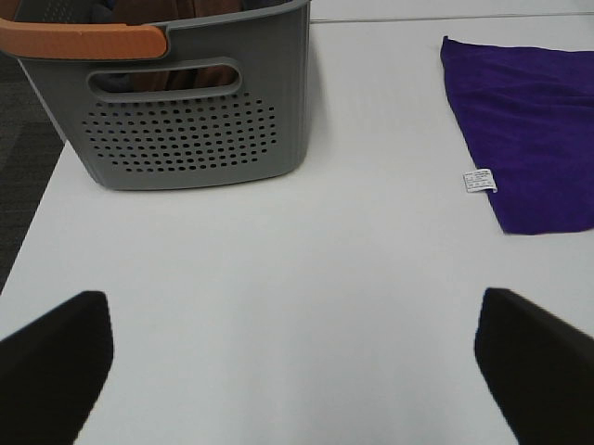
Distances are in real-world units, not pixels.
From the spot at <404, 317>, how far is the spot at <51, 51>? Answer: 34.2 cm.
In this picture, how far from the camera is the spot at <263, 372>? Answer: 35.8 cm.
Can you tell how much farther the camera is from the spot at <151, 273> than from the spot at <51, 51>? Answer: 8.1 cm.
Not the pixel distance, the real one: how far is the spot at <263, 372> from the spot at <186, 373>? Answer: 6.0 cm.
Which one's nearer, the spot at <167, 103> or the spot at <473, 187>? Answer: The spot at <167, 103>.
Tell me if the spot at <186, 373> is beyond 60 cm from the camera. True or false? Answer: False.
